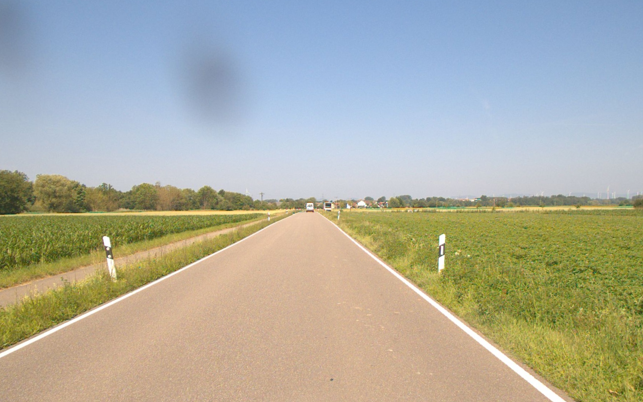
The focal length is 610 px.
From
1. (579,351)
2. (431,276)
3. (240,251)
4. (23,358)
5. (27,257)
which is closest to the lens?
(579,351)

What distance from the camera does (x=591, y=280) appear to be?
39.3 ft

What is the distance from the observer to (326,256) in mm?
19218

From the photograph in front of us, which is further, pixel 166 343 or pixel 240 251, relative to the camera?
pixel 240 251

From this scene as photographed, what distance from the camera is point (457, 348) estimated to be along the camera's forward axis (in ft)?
22.1

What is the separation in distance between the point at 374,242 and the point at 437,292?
13.3 m

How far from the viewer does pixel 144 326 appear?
8.26 m

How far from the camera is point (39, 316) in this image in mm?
8598

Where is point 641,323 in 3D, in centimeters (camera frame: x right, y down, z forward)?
(369, 134, 706)

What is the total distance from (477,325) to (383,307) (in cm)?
167

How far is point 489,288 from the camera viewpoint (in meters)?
9.63

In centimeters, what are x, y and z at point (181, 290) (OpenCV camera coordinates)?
(-273, 166, 1197)

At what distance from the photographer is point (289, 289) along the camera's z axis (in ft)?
37.6

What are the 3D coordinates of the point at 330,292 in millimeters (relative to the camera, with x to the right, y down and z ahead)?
(163, 1582, 11115)

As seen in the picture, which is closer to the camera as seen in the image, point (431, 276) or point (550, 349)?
point (550, 349)

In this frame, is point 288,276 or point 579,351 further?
point 288,276

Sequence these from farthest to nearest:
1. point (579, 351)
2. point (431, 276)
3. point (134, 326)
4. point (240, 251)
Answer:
point (240, 251)
point (431, 276)
point (134, 326)
point (579, 351)

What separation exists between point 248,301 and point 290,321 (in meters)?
1.94

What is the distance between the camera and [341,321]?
826cm

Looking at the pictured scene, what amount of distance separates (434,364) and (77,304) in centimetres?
623

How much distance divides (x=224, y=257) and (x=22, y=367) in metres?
13.7

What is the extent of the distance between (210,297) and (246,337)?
3766mm

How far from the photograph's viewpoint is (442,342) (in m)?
7.15
